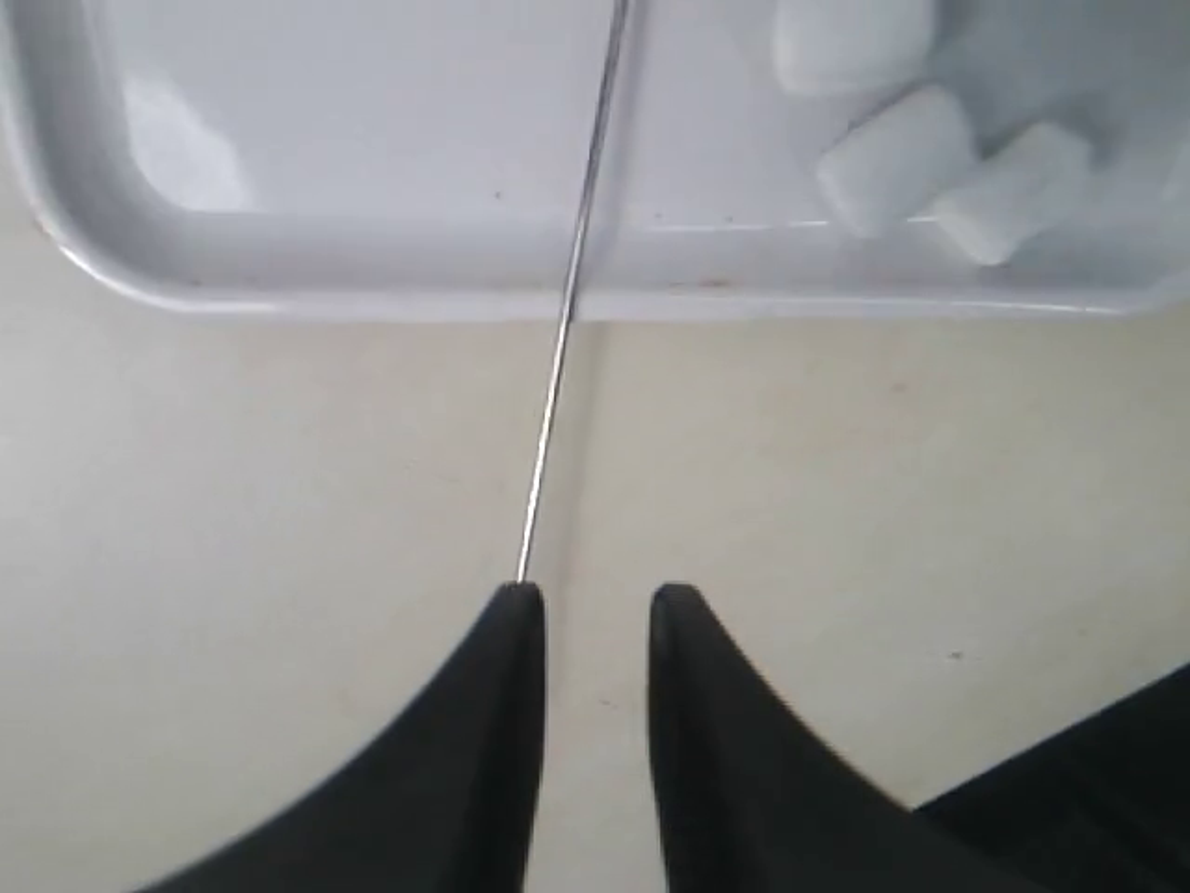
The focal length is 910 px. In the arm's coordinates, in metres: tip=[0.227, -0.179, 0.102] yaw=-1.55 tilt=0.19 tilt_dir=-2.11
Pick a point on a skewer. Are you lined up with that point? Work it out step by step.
Skewer: pixel (568, 315)
Spot straight below the gripper: (527, 343)
Gap right in the picture ≈ 0.009 m
Gap up in the picture ≈ 0.008 m
Picture right, in the arm's axes = (cos(yaw), sin(yaw)) = (cos(-1.55), sin(-1.55)) = (0.021, -1.000)
Picture up, in the arm's axes = (-sin(yaw), cos(yaw)) = (1.000, 0.021)
Move = gap right × picture right + gap up × picture up = 0.009 × (0.021, -1.000) + 0.008 × (1.000, 0.021) = (0.008, -0.009) m
Goal = tip + move = (0.227, -0.179) + (0.008, -0.009) = (0.235, -0.188) m
Length of the move = √(0.008² + (-0.009)²) = 0.012 m
Lined up (within 0.02 m)? 0.012 < 0.02, so yes
